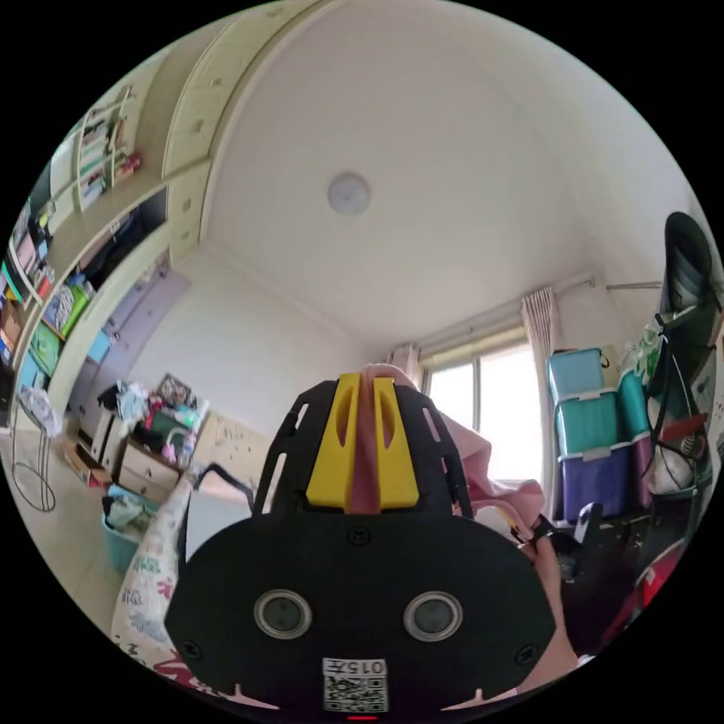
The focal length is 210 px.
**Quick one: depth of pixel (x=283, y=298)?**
2.99 metres

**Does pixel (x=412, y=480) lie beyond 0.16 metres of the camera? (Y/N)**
N

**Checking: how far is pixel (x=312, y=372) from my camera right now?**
2.95 metres

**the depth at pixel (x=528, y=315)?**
1.95 metres

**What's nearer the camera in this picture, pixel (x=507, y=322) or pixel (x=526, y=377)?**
pixel (x=526, y=377)

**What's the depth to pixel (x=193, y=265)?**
2.18 metres

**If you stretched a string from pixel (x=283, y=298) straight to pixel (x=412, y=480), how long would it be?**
3.38 metres

